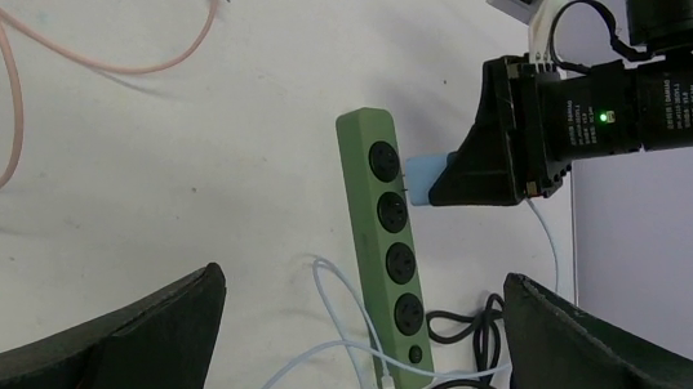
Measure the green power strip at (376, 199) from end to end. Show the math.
Actual span ≈ 21.7 cm
Endpoints: (362, 110), (403, 362)
Apparent span = √((403 - 362)² + (362 - 110)²) = 255 px
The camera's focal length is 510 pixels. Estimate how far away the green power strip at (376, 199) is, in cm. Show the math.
Distance = focal length · actual span / apparent span = 510 · 21.7 / 255 = 43.4 cm
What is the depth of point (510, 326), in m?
0.139
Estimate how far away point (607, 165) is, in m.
0.849
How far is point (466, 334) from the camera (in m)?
0.514
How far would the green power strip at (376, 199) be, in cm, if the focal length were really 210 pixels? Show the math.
Distance = focal length · actual span / apparent span = 210 · 21.7 / 255 = 17.9 cm
